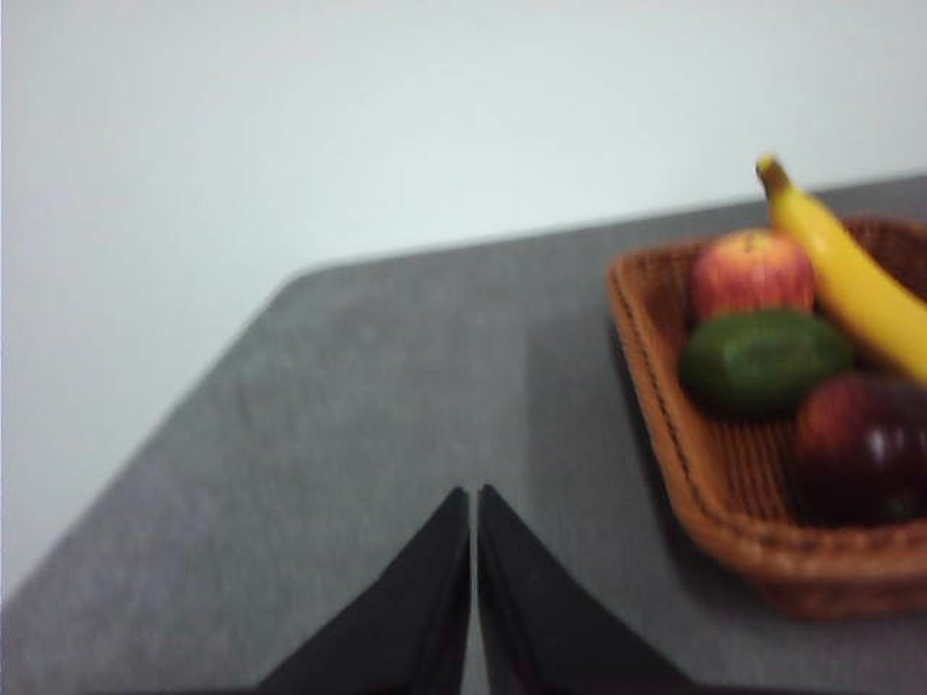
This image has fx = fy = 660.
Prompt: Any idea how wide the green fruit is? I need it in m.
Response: 0.053 meters

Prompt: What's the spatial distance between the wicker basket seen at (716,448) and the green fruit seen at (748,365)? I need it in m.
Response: 0.043 meters

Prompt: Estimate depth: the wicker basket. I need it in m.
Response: 0.323 meters

